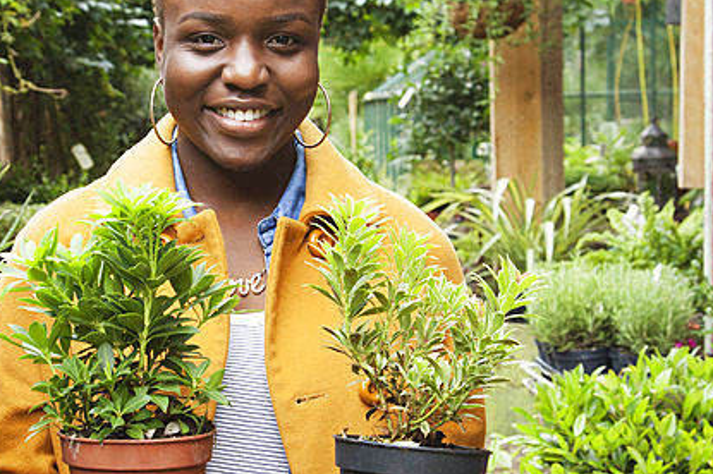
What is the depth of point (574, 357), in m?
5.08
